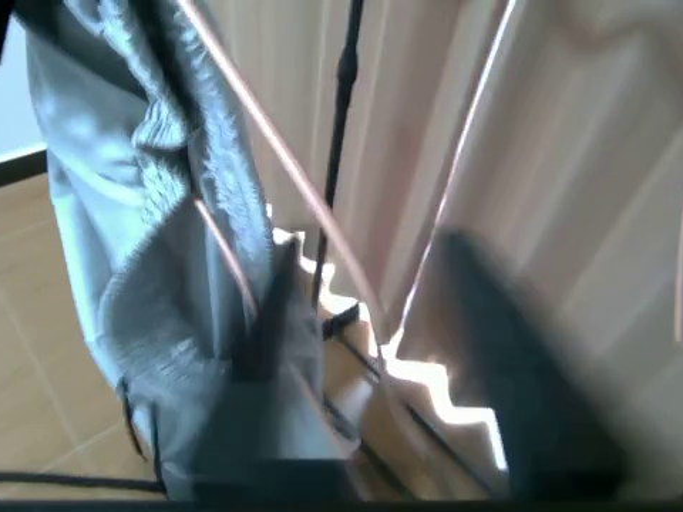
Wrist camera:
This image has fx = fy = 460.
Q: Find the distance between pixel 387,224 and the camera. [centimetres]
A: The camera is 104.8cm from pixel 387,224.
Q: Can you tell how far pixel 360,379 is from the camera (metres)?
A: That's 1.201m.
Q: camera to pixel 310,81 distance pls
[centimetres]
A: Somewhere near 97.4cm.
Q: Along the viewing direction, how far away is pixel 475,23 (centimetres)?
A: I'd estimate 68.3cm.
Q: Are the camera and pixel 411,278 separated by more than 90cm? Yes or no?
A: yes
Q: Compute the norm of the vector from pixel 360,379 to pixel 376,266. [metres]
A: They're about 0.295m apart.
